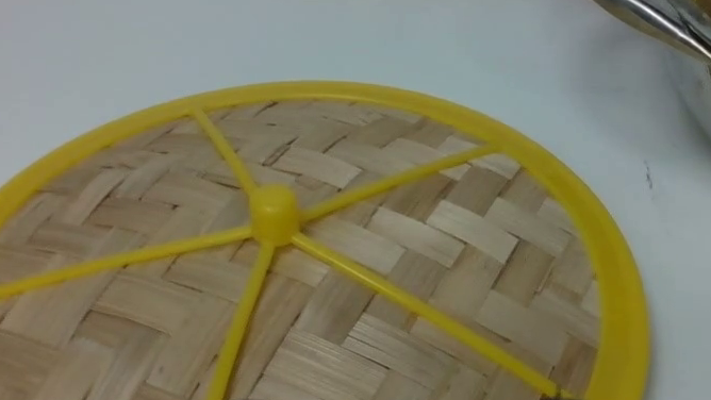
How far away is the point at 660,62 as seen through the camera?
408mm

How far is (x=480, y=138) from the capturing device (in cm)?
34.3

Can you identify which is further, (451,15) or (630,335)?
(451,15)

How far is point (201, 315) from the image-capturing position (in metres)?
0.270

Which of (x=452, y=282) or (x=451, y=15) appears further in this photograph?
(x=451, y=15)

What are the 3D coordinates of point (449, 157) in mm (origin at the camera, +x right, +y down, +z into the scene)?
(32, -14, 328)

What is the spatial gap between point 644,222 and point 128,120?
0.627 ft

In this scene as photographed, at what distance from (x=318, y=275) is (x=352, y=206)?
31 mm

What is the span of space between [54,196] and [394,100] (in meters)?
0.127

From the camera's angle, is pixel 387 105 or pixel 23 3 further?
pixel 23 3

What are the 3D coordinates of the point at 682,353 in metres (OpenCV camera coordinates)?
(0.101, 0.047, 0.292)

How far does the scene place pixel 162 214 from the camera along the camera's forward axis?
0.303m

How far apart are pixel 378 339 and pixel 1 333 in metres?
0.108

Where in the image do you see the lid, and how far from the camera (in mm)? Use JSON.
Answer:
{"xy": [275, 302], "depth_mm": 270}

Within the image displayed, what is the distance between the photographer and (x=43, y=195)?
324mm

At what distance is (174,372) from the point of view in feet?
0.847

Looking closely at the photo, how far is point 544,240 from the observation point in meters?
0.300

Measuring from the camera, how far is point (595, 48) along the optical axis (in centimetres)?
41.7
